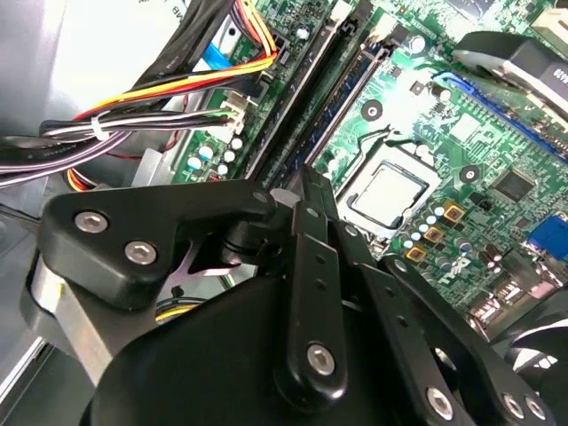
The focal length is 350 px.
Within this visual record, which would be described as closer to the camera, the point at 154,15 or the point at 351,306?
the point at 351,306

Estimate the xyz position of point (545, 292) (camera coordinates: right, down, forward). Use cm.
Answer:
(16.4, 5.1, 21.7)

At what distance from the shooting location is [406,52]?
0.18 metres

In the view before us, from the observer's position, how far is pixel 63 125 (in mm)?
141

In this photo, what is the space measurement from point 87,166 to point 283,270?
7.43 inches

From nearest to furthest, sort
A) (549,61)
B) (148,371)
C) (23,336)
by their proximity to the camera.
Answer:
(148,371), (549,61), (23,336)

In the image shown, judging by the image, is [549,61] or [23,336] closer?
[549,61]

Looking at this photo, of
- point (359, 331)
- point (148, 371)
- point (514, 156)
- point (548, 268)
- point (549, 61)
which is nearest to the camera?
point (148, 371)

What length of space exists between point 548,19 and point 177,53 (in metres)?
0.17

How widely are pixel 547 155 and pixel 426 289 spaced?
0.512 ft

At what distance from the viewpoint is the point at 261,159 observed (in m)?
0.20

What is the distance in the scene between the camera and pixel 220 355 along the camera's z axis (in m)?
0.06

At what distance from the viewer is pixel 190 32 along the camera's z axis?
0.402 ft

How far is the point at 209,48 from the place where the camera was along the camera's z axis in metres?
0.15

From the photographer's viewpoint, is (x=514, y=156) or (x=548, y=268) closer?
(x=514, y=156)

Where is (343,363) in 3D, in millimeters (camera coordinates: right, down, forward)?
(11, 29, 67)

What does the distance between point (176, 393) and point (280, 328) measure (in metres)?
0.02

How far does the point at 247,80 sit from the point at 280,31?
43 mm

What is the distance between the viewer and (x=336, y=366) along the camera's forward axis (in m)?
0.07

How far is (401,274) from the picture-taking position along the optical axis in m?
0.12

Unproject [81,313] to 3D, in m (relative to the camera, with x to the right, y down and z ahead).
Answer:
(-0.040, 0.021, 0.069)

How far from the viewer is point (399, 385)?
7.0 centimetres

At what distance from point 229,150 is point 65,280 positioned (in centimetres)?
13.4
